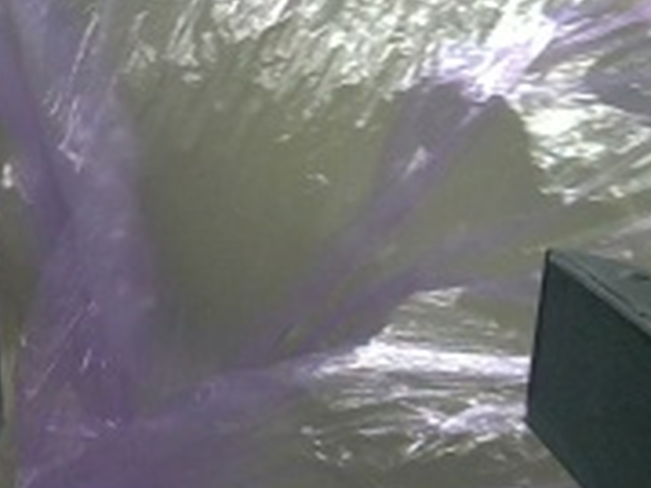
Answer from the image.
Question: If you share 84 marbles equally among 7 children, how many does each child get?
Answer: Each child gets 12 marbles.

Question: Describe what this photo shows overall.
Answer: This is a blurry close-up of shiny, crinkled clear plastic with a purple tint in places, mostly along the left and lower left. Bright reflections run across the plastic, and a dull olive-grey area shows in the middle. A dark, angular object juts in from the right side.

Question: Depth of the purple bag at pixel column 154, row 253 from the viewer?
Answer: 15.6 cm from the camera.

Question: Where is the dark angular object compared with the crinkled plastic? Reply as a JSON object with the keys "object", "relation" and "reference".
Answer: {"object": "dark angular object", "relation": "in front of, at the lower right", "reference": "crinkled plastic"}

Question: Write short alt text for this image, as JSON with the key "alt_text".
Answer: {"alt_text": "Blurry close-up of shiny, purple-tinted clear plastic with a dark angular object at the lower right."}

